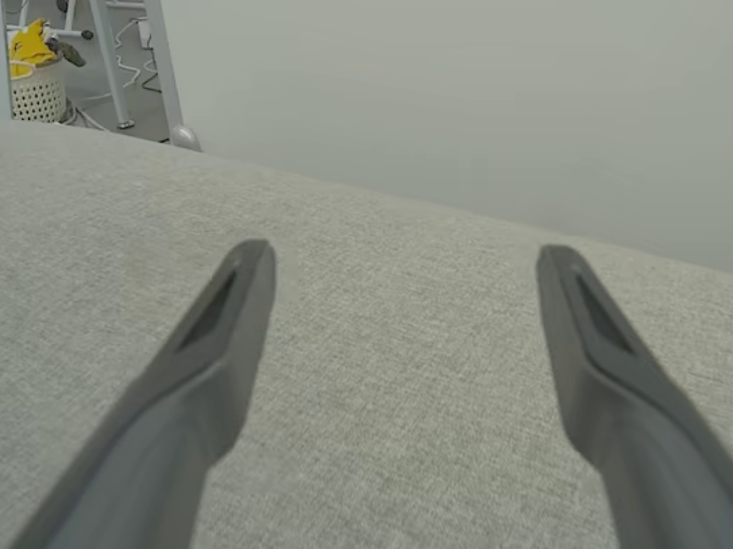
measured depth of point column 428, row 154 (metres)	0.602
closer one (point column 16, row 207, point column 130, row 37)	point column 16, row 207
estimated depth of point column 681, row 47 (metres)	0.439
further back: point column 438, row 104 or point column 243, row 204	point column 438, row 104
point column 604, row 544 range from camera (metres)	0.175
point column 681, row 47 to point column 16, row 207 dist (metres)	0.430
